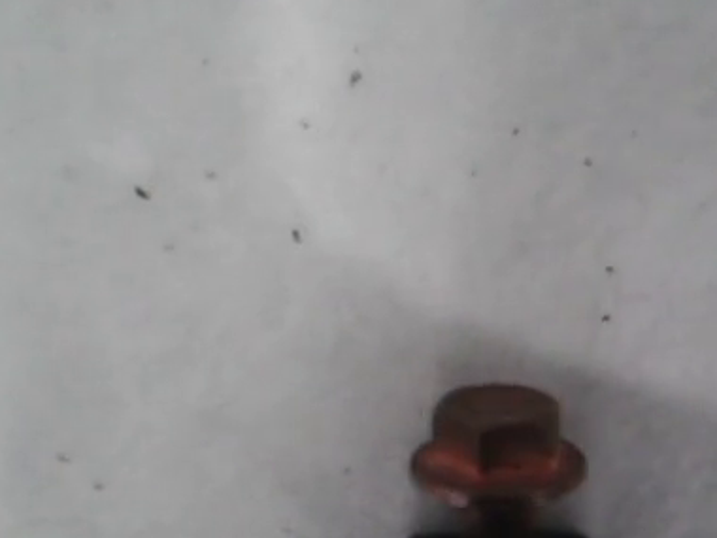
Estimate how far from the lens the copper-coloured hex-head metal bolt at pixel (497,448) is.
10.6 centimeters
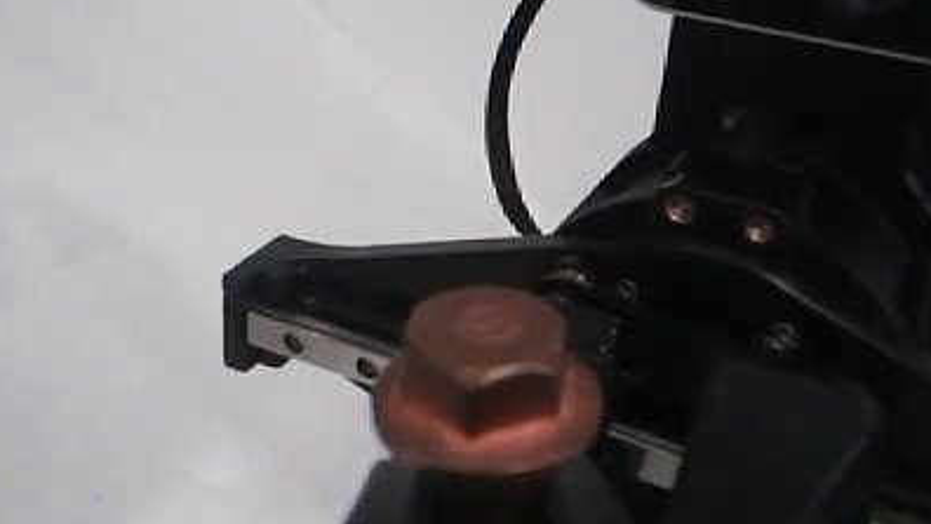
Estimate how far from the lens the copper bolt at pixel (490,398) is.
8.9 centimeters
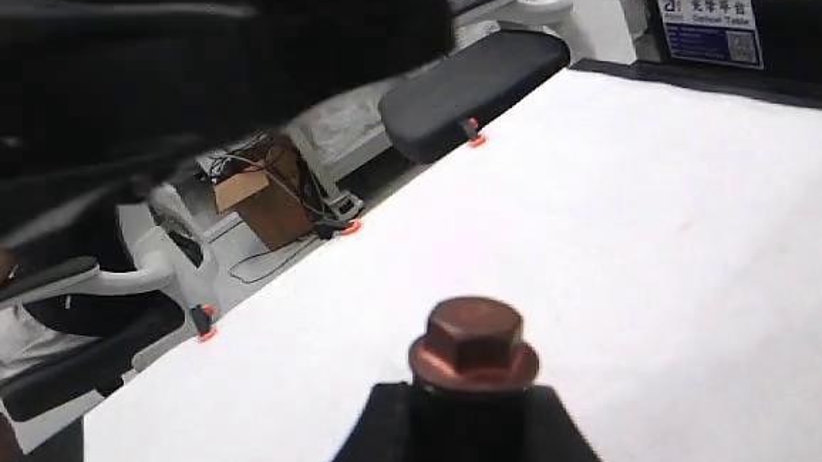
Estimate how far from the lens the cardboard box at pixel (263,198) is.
236.5 centimeters
